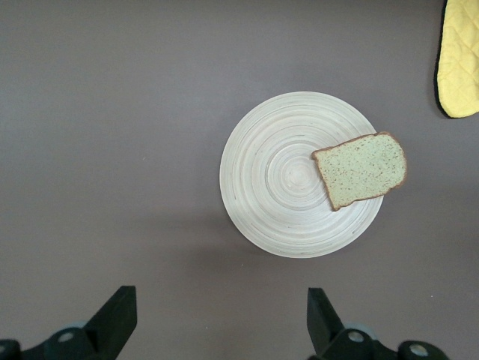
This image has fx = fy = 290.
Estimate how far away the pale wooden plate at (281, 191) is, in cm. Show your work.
Physical span ≈ 30.7 cm
Edge pixels: (289, 93), (309, 258)
Span in pixels = √((309 - 289)² + (258 - 93)²) = 166 px
Distance = focal length × physical span / span in pixels = 290 × 30.7 / 166 = 53.6 cm
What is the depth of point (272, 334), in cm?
58.4
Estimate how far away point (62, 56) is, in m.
0.523
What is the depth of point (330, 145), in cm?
53.5
